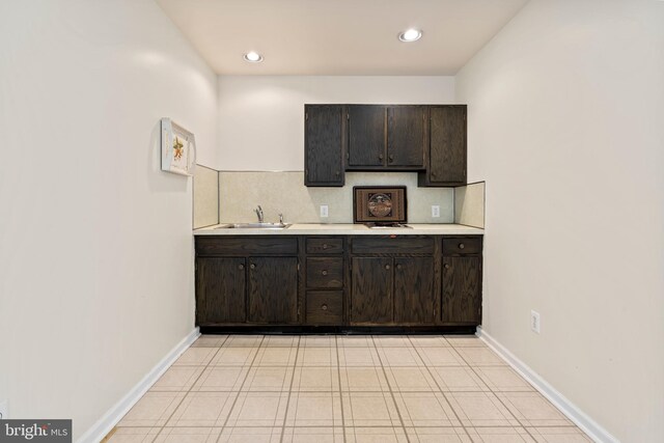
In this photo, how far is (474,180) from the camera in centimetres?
326

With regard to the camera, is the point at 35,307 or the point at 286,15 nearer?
the point at 35,307

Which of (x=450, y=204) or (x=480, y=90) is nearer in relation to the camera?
(x=480, y=90)

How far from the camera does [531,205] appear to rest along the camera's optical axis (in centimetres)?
236

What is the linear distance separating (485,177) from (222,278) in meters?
2.27

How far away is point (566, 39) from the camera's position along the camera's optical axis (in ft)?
6.56

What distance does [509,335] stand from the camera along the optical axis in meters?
2.64

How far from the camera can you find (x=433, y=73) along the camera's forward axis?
3.65 m

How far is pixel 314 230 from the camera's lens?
3102 millimetres

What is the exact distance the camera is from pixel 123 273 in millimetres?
1970

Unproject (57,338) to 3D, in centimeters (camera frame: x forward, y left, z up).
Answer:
(149, 107, -46)

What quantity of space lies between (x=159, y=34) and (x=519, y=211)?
2.59m

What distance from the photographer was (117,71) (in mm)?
1908

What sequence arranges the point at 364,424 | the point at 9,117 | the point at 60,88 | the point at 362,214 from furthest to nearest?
the point at 362,214 > the point at 364,424 > the point at 60,88 > the point at 9,117

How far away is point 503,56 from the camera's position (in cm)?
272

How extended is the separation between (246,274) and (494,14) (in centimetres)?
260

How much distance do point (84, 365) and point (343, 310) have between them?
1.90m

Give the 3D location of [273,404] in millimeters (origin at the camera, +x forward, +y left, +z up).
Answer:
(2096, 323, -1008)

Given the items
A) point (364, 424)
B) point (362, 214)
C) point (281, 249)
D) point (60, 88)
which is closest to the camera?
point (60, 88)

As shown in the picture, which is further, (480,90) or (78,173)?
(480,90)

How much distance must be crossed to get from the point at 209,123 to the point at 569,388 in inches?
128

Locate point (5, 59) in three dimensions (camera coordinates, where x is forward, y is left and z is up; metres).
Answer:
(1.25, 1.07, 0.53)

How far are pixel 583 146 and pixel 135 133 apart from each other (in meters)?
2.34
